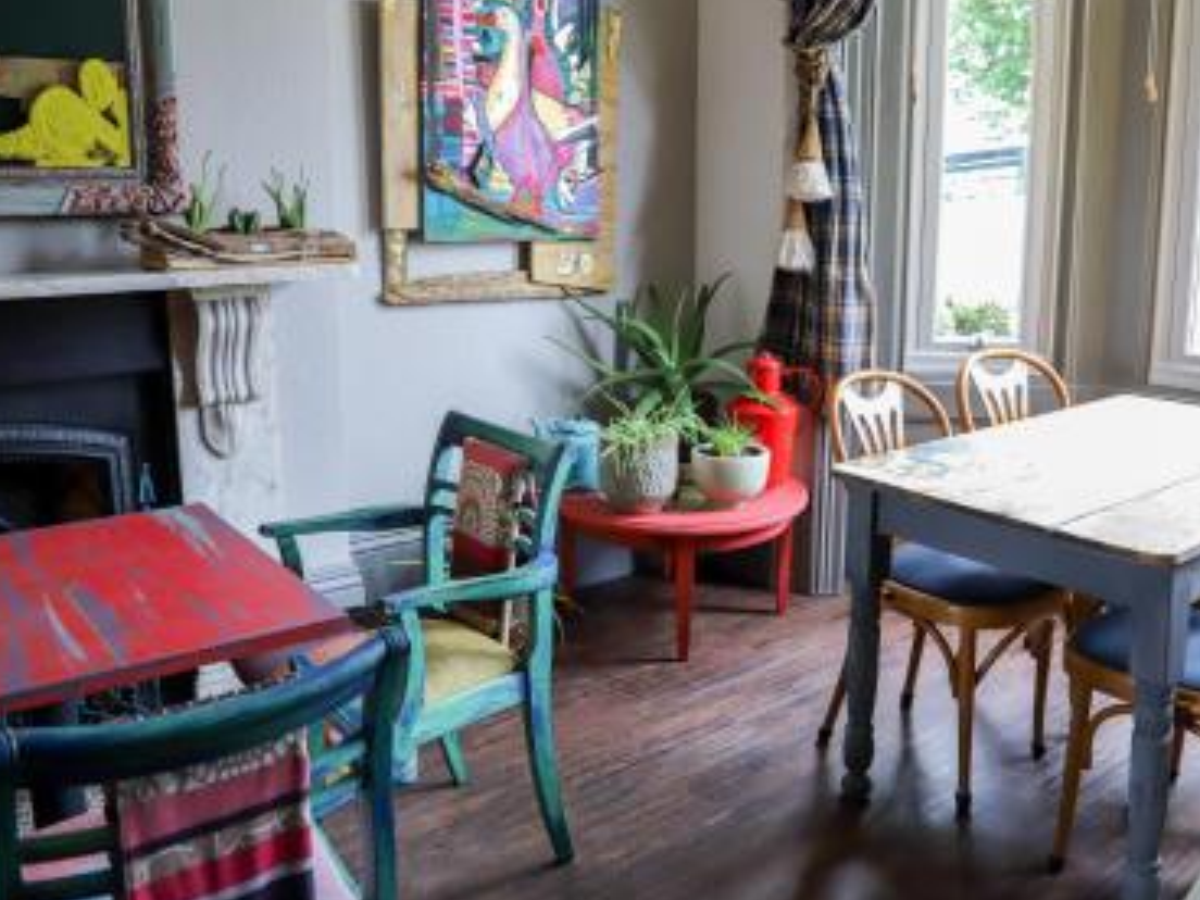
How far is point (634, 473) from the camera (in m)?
3.221
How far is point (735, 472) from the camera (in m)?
3.283
